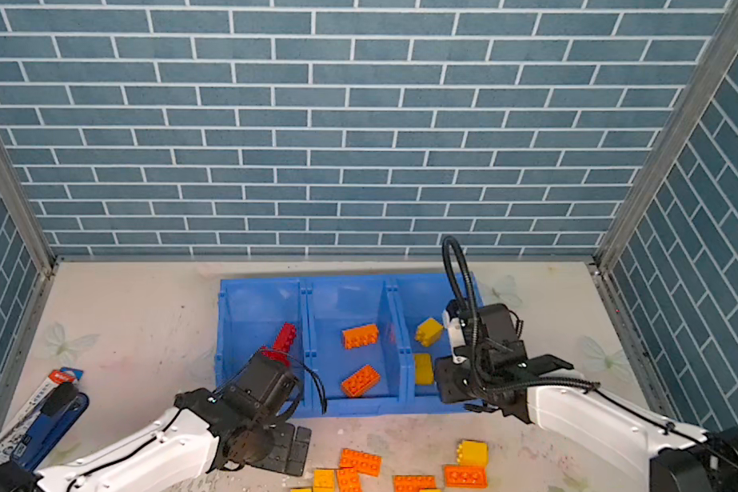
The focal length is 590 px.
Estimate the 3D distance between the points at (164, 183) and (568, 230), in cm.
83.3
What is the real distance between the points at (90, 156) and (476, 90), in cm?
69.6
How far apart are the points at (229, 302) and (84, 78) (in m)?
0.441
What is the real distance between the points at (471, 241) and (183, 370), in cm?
65.5
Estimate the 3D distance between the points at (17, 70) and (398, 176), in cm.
68.0
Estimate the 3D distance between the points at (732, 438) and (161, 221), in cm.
101.7
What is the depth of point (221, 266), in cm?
124.0
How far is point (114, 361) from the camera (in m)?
1.085
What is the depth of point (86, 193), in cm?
115.2
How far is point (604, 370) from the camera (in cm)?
108.8
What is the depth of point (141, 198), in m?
1.168
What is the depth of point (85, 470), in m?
0.498
